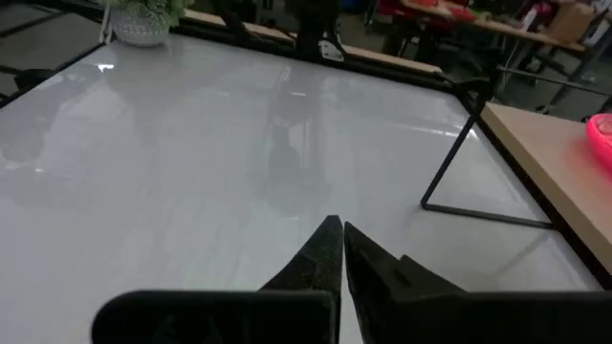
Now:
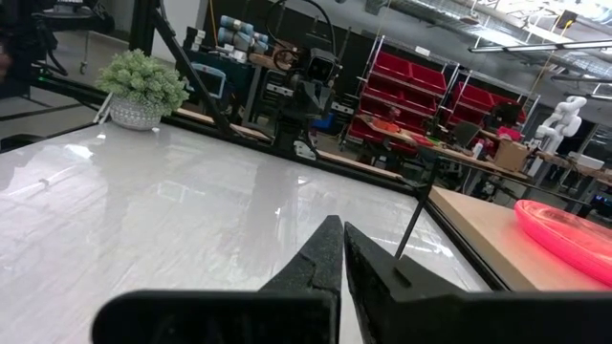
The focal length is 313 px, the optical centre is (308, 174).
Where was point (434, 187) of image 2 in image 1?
[487, 104]
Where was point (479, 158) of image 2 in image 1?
[530, 29]
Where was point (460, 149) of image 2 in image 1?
[508, 20]
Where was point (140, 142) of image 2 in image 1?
[153, 63]
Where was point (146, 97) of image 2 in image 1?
[148, 7]
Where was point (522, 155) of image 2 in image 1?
[586, 21]
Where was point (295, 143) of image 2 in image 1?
[320, 43]
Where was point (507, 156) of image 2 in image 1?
[565, 25]
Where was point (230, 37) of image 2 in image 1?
out of view
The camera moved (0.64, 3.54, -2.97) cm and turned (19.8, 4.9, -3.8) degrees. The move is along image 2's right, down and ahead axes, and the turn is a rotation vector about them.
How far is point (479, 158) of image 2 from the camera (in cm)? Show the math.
Same point in image 1: (530, 29)
Lens distortion: small
With the camera's turn undone = (530, 29) rotated by (-19.8, -4.9, 3.8) degrees = (481, 162)
Disparity in y = 162 − 158 = 4 px, too small to triangulate
Estimated depth ≈ 338.4 cm
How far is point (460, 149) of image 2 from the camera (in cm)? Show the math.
Same point in image 1: (508, 20)
Lens distortion: small
With the camera's turn undone = (508, 20) rotated by (-19.8, -4.9, 3.8) degrees = (462, 153)
Disparity in y = 153 − 149 = 4 px, too small to triangulate
Estimated depth ≈ 343.5 cm
